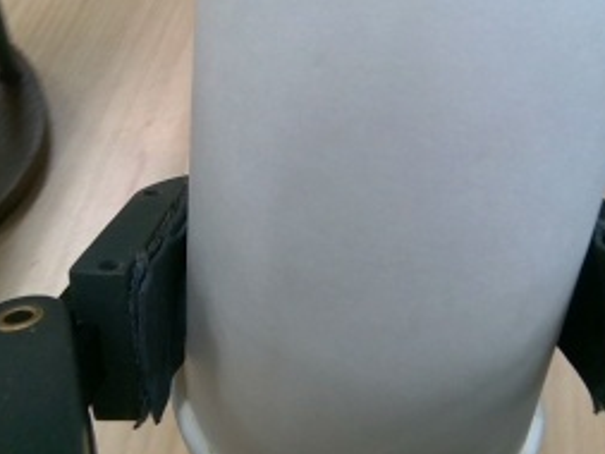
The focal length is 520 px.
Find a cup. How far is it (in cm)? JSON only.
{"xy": [398, 185], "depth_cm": 5.5}
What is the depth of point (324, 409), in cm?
6.7
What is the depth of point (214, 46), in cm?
6.2
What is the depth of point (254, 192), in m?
0.062
